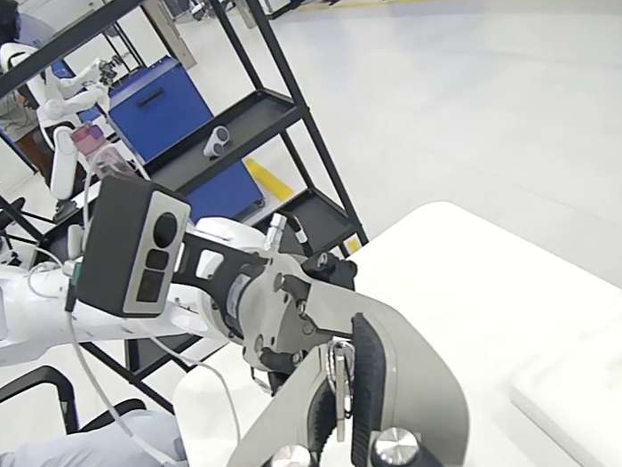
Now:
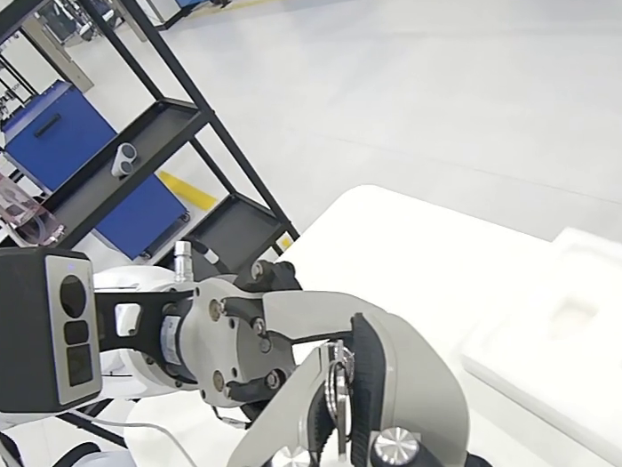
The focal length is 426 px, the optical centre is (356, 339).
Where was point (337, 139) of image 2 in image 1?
[419, 148]
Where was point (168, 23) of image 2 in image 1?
[276, 13]
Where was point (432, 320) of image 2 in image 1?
[486, 345]
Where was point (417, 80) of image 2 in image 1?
[510, 101]
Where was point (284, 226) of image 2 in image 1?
[355, 228]
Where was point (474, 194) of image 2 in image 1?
[549, 224]
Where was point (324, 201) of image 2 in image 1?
[399, 211]
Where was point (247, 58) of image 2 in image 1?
[346, 57]
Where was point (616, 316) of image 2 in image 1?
out of view
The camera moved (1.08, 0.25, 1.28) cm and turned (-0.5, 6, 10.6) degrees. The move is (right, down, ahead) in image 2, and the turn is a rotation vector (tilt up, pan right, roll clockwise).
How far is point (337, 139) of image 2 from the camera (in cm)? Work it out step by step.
In image 1: (419, 148)
Lens distortion: small
Without the rotation = (419, 148) rotated by (0.5, -6, -10.6) degrees = (338, 140)
Parallax in x = 338 − 337 = 1 px, too small to triangulate
Estimated depth ≈ 213.3 cm
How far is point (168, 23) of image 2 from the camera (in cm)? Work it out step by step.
In image 1: (276, 13)
Lens distortion: too large to triangulate
Estimated depth ≈ 508.6 cm
